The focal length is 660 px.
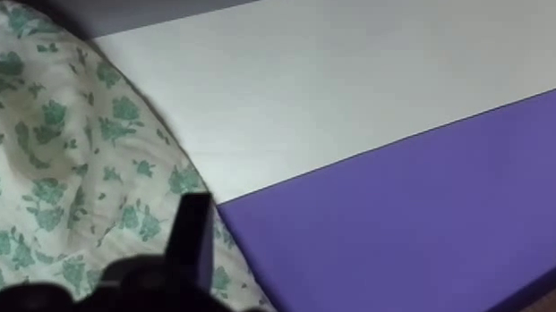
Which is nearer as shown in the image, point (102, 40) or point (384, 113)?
point (102, 40)

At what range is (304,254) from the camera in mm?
397

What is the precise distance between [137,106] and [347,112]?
0.12 metres

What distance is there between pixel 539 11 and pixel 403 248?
162 millimetres

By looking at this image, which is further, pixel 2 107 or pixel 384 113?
pixel 384 113

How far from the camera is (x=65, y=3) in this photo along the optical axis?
34.2 centimetres

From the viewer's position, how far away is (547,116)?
1.312ft

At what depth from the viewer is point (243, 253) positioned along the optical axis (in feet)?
1.28

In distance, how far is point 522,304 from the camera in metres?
0.43

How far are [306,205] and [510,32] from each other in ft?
0.51

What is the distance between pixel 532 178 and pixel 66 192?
27.8 cm

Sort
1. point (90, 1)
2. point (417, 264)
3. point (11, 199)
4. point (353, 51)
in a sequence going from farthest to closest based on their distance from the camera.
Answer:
point (417, 264)
point (353, 51)
point (90, 1)
point (11, 199)

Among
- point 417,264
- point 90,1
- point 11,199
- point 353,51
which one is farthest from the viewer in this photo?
point 417,264

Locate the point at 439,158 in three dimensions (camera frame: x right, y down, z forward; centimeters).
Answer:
(9.7, 0.1, 39.6)

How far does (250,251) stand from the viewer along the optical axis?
39.1 cm

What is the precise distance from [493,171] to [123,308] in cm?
33.3

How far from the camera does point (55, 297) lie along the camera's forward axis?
0.11 meters

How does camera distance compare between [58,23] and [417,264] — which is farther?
[417,264]

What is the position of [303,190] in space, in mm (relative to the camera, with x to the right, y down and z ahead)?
(15, 20, 387)

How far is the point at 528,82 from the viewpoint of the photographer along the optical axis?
393 mm

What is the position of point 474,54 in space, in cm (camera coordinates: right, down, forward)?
(11.4, -6.0, 38.3)

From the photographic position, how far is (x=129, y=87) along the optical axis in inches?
13.80

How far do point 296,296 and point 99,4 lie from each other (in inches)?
8.07
